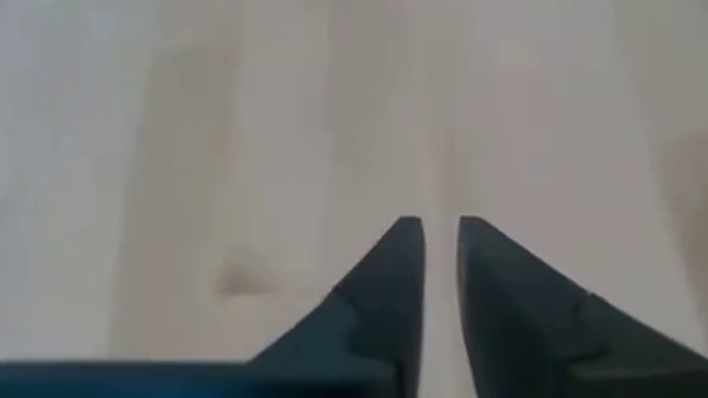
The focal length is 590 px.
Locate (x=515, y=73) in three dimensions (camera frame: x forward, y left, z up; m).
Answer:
(0.270, -0.076, 0.059)

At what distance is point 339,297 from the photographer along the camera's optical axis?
0.076 meters

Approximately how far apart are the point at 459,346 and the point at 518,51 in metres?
0.140

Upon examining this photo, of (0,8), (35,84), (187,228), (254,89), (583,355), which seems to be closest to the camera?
(583,355)

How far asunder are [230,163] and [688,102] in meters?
0.207

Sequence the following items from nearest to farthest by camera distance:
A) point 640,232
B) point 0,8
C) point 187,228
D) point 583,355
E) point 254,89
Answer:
point 583,355 < point 640,232 < point 187,228 < point 254,89 < point 0,8

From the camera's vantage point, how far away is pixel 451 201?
250 mm

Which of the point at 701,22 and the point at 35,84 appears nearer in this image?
the point at 701,22

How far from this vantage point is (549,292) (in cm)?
7.7

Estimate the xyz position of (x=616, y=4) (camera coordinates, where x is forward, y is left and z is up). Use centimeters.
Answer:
(27.7, -12.9, 9.5)

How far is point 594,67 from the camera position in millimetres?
265

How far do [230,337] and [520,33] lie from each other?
0.627 feet

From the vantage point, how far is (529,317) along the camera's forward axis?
0.070 meters

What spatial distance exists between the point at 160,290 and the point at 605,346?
0.717 ft

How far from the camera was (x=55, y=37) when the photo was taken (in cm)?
31.7

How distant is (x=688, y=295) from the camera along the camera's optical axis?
0.221 m

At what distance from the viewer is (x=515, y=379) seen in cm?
7.6

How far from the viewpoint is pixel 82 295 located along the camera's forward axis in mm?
256

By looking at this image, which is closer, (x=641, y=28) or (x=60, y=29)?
(x=641, y=28)

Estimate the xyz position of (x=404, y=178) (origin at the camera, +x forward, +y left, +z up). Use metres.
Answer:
(0.257, -0.022, 0.009)

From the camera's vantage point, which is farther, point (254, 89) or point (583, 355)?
point (254, 89)

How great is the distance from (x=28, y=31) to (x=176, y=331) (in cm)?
19.5
